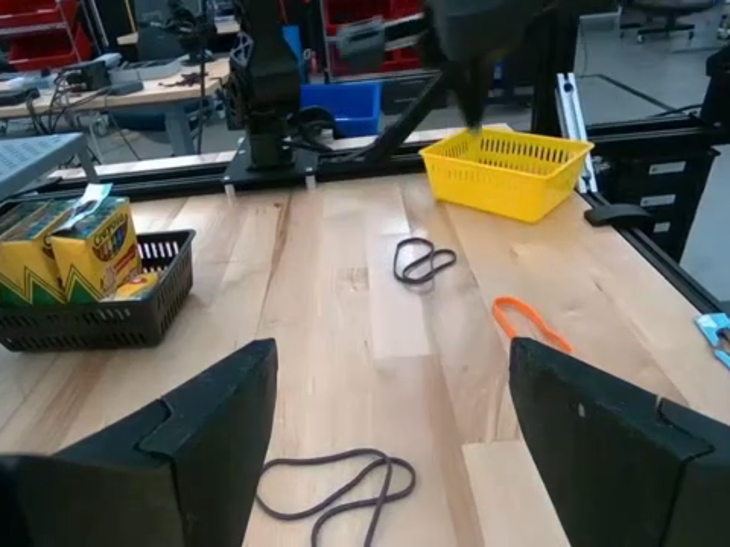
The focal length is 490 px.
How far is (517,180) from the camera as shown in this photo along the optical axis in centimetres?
48.5

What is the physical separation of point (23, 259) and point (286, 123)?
373mm

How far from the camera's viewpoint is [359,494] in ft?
0.85

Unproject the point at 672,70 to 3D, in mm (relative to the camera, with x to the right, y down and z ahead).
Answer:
(2255, -1487, 3644)

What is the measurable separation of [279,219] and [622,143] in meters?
0.45

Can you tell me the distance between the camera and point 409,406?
0.31 meters

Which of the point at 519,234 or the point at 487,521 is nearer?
the point at 487,521

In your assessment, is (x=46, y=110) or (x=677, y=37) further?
(x=677, y=37)

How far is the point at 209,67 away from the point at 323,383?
6.635ft

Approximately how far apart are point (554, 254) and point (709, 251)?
1.87 m

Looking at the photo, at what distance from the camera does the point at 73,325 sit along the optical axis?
368 mm

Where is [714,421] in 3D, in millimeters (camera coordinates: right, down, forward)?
(48, 21, 69)

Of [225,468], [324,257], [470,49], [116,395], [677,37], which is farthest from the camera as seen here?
[677,37]

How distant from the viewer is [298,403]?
1.055 ft

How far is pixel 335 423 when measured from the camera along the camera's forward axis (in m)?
0.30

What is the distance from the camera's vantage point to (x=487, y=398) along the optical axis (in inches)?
12.23

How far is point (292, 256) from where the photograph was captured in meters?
0.49

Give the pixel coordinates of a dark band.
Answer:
(335,486)
